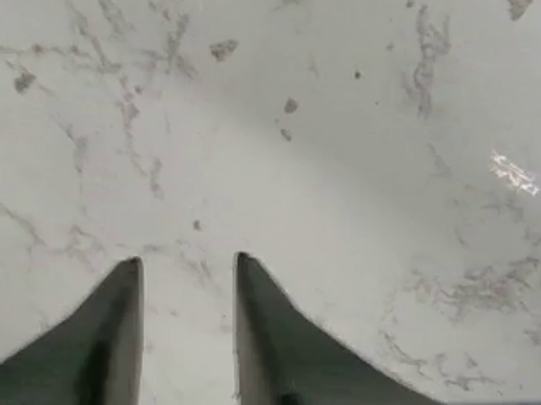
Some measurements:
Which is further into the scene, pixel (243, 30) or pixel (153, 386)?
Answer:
pixel (153, 386)
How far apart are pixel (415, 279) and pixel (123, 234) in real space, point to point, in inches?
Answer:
4.9
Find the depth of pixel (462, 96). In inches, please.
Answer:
10.0
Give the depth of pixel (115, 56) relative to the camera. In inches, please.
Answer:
10.3
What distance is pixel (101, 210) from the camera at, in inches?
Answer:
11.4
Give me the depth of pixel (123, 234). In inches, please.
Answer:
11.5
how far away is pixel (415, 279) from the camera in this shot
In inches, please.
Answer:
11.2
